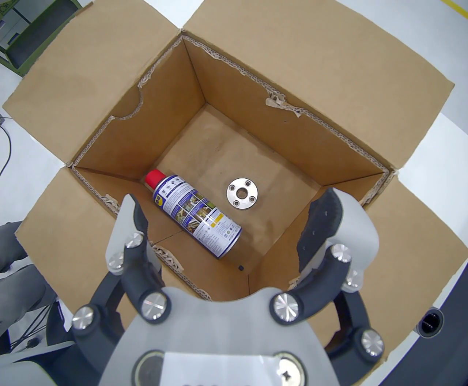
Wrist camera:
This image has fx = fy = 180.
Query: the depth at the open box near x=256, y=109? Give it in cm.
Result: 25.3 centimeters.
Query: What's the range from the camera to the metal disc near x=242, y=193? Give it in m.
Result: 0.330 meters.
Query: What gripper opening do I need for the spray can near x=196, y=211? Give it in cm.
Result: 5.9 centimeters.
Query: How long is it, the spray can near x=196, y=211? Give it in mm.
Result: 191 millimeters.
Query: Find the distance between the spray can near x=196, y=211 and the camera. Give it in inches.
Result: 11.0 inches.
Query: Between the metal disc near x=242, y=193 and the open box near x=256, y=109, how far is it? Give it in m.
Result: 0.149 meters.
